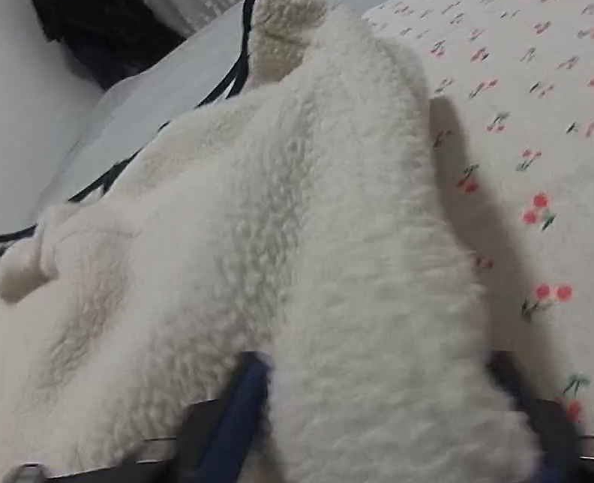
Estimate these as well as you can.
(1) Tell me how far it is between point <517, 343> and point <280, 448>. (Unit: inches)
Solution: Estimated: 3.1 inches.
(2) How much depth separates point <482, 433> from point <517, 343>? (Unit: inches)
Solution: Looks like 2.1 inches.
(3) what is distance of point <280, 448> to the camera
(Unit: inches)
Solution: Close to 3.8 inches.
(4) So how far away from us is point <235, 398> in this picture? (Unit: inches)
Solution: 3.8 inches or so.
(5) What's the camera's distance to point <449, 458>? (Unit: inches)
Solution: Somewhere near 2.9 inches.
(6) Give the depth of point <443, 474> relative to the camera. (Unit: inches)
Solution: Estimated at 2.9 inches.
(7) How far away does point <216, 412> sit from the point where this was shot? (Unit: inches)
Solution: I'd estimate 3.6 inches.
